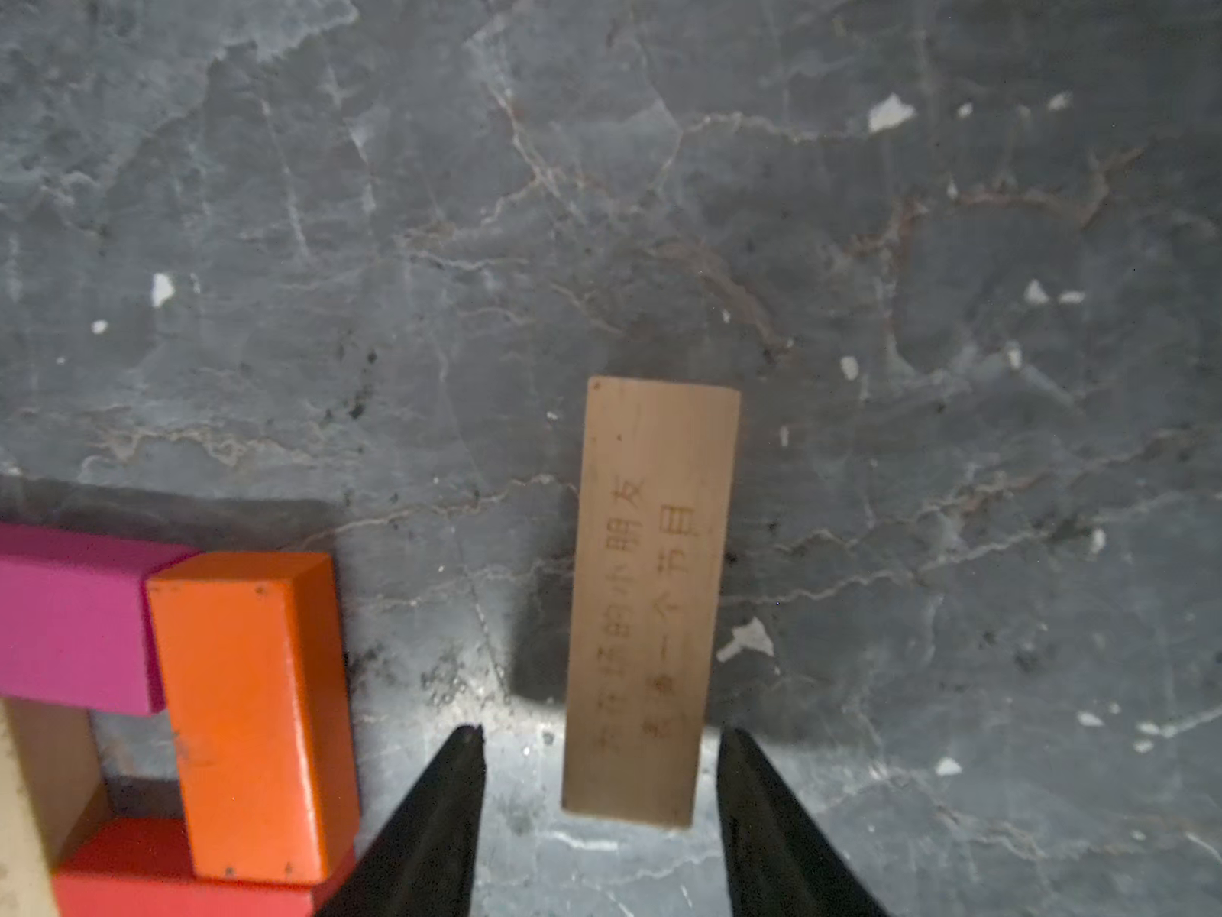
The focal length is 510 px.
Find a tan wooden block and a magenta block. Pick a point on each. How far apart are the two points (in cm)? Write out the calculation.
Tan wooden block: at (657, 428), depth: about 8.2 cm
Magenta block: at (25, 616), depth: about 9.9 cm
Difference across the image: about 12.4 cm
Depth difference = 9.9 - 8.2 = 1.7 cm
Straight-line distance = sqrt(difference across the image^2 + depth difference^2) = sqrt(12.4^2 + 1.7^2) = 12.5 cm
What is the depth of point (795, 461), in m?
0.10
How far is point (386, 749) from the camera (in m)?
0.11
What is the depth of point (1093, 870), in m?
0.10
